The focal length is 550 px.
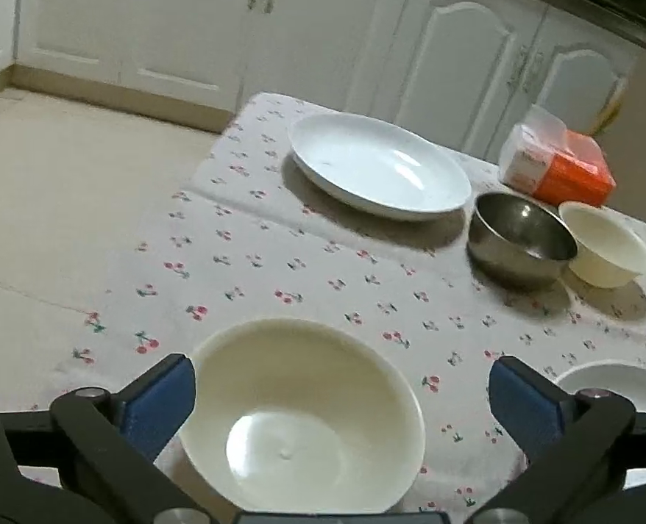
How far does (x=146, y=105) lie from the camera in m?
1.555

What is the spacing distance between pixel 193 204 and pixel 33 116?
1328 mm

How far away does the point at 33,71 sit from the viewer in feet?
4.888

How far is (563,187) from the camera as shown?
57.6cm

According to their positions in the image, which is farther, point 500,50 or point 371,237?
point 500,50

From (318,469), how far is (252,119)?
14.88 inches

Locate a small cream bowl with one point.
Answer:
[603,244]

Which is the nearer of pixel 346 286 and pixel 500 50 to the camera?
pixel 346 286

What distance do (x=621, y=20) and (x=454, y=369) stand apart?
56.55 inches

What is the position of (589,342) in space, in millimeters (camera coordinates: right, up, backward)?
(212, -67, -405)

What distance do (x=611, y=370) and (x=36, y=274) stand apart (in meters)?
1.016

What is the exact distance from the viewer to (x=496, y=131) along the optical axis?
61.12 inches

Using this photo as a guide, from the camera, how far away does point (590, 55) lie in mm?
1378

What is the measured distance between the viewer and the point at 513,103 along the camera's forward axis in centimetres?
149.2

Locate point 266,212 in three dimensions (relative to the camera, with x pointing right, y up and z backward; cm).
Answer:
(-4.4, 3.8, -42.6)

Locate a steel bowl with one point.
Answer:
(522, 237)

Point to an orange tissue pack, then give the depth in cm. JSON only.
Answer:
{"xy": [559, 163], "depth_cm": 56.7}

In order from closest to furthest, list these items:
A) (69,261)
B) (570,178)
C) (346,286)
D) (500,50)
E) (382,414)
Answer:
(382,414)
(346,286)
(570,178)
(69,261)
(500,50)

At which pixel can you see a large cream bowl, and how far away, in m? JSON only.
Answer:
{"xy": [302, 420], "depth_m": 0.278}

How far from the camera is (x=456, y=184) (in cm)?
52.2

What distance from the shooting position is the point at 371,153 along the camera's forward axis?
20.96 inches
